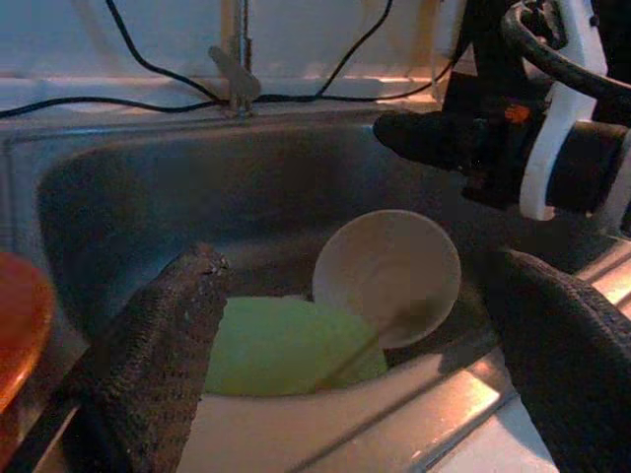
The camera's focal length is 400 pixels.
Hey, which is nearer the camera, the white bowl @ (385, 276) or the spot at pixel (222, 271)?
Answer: It looks like the spot at pixel (222, 271) is nearer.
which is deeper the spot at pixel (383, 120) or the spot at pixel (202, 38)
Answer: I'd go with the spot at pixel (202, 38).
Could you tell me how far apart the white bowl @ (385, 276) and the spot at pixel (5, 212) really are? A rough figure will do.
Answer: Around 33 cm, point to point.
